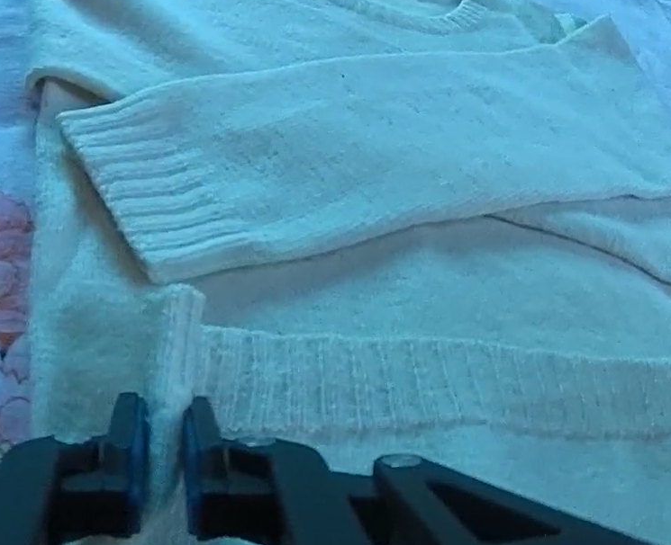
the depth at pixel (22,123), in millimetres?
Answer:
It's 218mm away.
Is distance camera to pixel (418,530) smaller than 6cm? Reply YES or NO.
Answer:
NO
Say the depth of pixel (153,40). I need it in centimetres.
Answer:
25.9cm from the camera.
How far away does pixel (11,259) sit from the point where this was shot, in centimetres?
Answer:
It's roughly 17.9cm from the lens.
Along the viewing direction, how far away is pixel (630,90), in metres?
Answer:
The depth is 0.406m.
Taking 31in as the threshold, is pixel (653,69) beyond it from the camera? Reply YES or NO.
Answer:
NO
